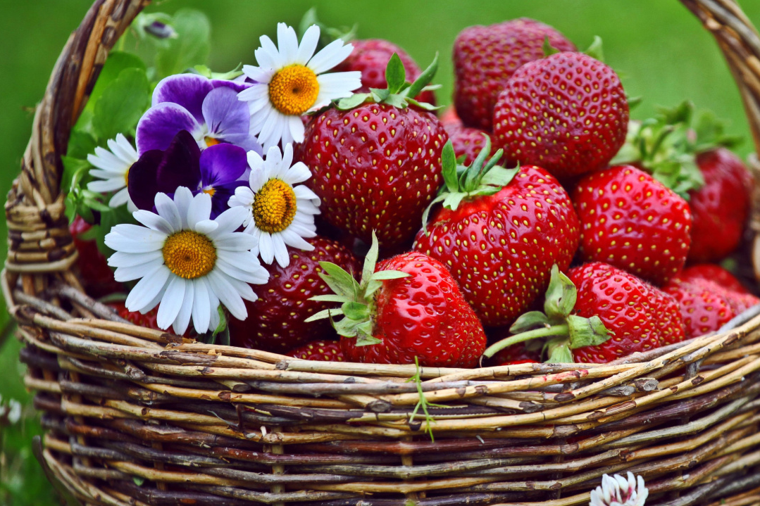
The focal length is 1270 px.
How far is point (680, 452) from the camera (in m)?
0.322
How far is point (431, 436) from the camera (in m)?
0.298
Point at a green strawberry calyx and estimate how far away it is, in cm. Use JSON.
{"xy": [554, 325], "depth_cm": 33.3}
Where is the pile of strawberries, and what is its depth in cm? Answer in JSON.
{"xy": [499, 216], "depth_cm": 33.1}
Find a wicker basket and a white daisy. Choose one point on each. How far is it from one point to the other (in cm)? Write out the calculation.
Wicker basket: at (363, 417), depth ≈ 29.7 cm
White daisy: at (186, 262), depth ≈ 31.4 cm
Difference in the image plane ≈ 5.9 cm
Depth difference = 31.4 - 29.7 = 1.7 cm
Distance = √(difference in the image plane² + depth difference²) = √(5.9² + 1.7²) = 6.1 cm
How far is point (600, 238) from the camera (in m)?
0.352
